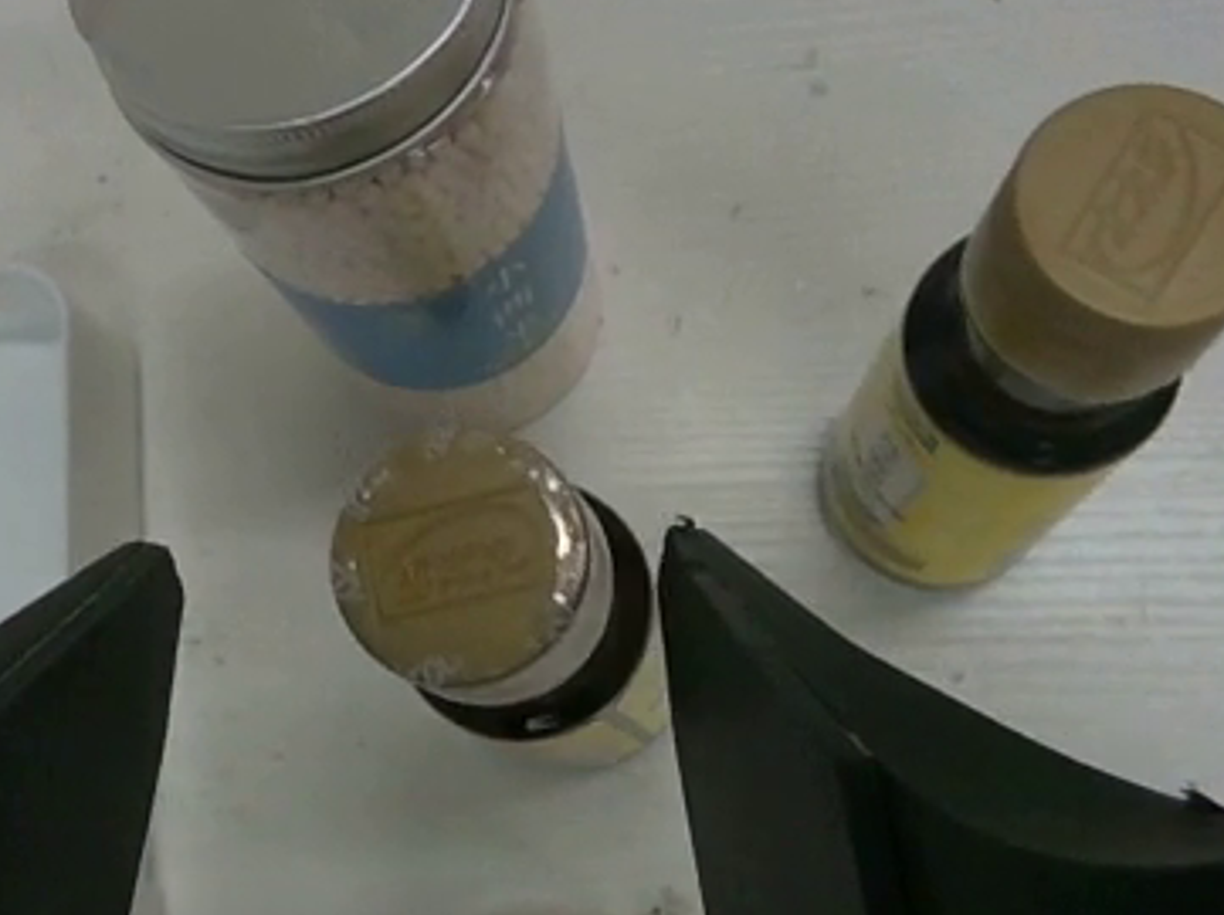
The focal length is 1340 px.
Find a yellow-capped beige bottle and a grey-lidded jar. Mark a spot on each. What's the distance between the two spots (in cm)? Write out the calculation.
Yellow-capped beige bottle: pixel (489, 581), depth: about 13.9 cm
Grey-lidded jar: pixel (300, 11), depth: about 16.3 cm
Difference across the image: about 7.0 cm
Depth difference = 16.3 - 13.9 = 2.4 cm
Straight-line distance = sqrt(difference across the image^2 + depth difference^2) = sqrt(7.0^2 + 2.4^2) = 7.4 cm
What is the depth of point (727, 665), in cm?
11.1
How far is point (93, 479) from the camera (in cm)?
31.1
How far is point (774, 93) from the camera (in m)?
0.311
